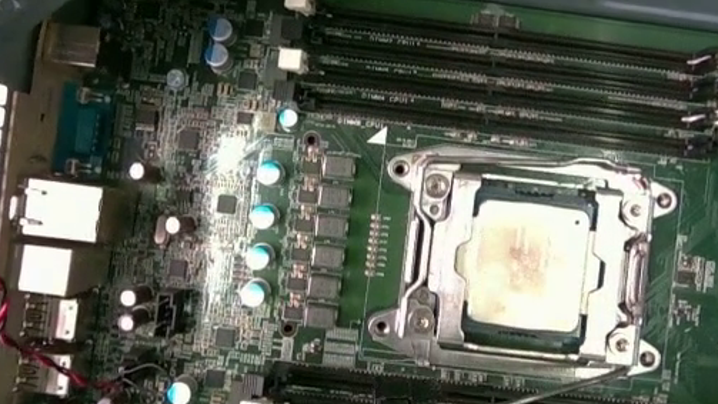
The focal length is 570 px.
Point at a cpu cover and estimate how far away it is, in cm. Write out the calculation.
Pixel: (437, 249)
Endpoints: (406, 251), (644, 275)
Apparent span = √((644 − 406)² + (275 − 251)²) = 239 px
Actual span ≈ 8.2 cm
Distance = focal length × actual span / apparent span = 570 × 8.2 / 239 = 19.6 cm
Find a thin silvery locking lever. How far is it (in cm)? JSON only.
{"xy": [544, 396], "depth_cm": 19.4}
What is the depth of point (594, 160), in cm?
19.6
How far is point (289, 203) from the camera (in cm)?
19.8
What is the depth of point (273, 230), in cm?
19.7
